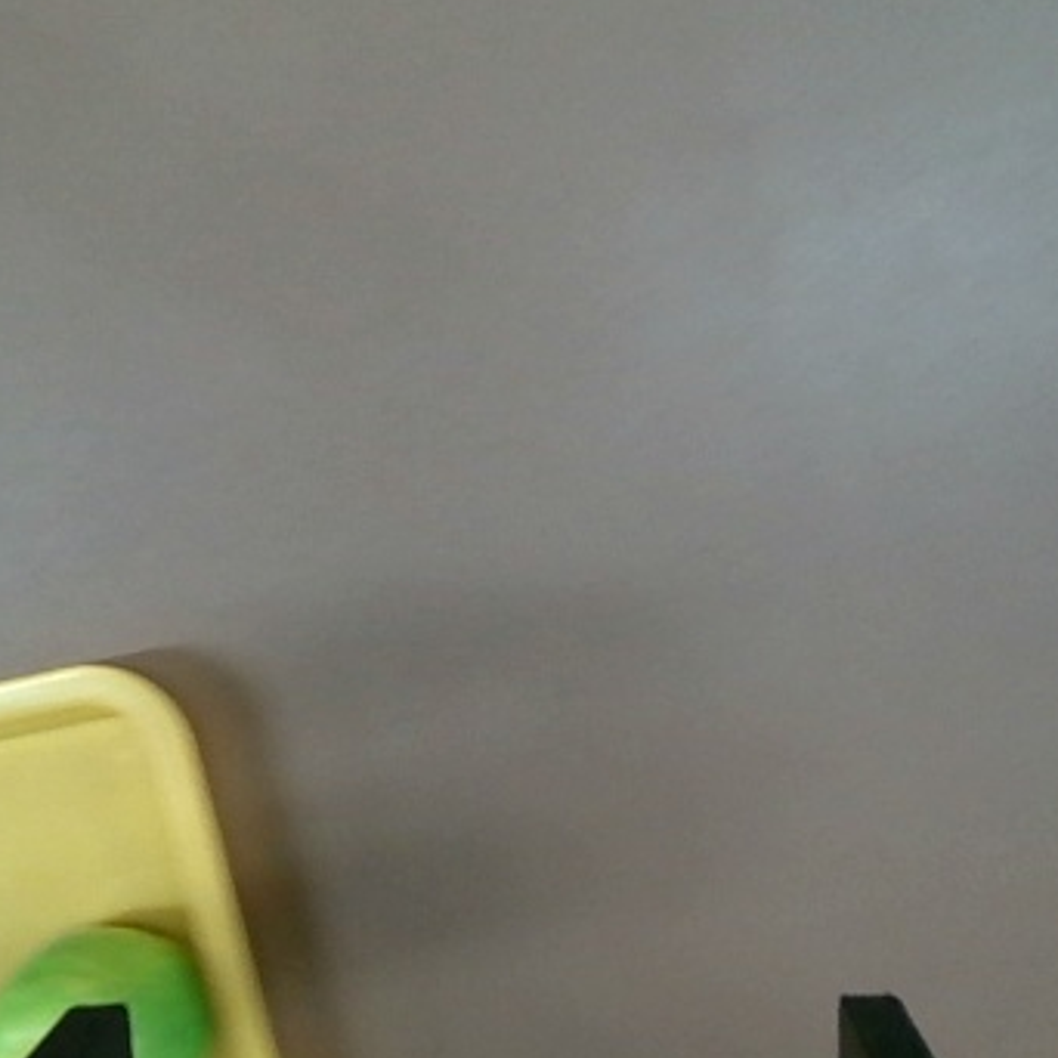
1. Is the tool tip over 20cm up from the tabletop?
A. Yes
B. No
A. Yes
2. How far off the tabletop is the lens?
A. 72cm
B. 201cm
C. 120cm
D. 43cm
D. 43cm
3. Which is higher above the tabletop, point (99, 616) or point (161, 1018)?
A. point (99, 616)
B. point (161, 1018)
B. point (161, 1018)
